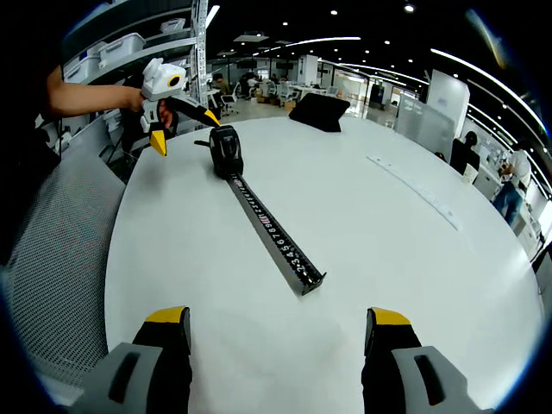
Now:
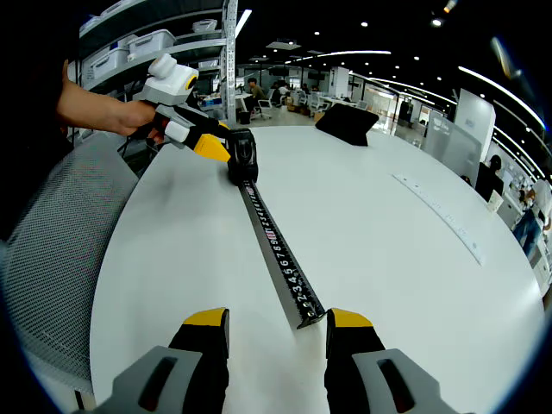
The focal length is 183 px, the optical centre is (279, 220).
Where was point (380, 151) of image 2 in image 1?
[354, 135]
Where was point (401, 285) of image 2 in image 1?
[385, 251]
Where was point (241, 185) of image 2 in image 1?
[228, 179]
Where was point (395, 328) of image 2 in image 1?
[386, 287]
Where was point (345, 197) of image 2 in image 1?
[325, 181]
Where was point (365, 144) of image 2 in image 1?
[338, 130]
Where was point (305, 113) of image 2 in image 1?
[275, 103]
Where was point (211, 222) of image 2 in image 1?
[208, 216]
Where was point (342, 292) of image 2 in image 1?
[335, 261]
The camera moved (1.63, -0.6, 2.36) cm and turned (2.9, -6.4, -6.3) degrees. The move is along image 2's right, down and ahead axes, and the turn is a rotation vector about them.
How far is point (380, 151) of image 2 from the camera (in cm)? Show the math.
Match in image 1: (354, 135)
Lens distortion: too large to triangulate
Estimated depth ≈ 50.7 cm
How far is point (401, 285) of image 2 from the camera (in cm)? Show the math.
Match in image 1: (385, 251)
Lens distortion: too large to triangulate
Estimated depth ≈ 15.4 cm
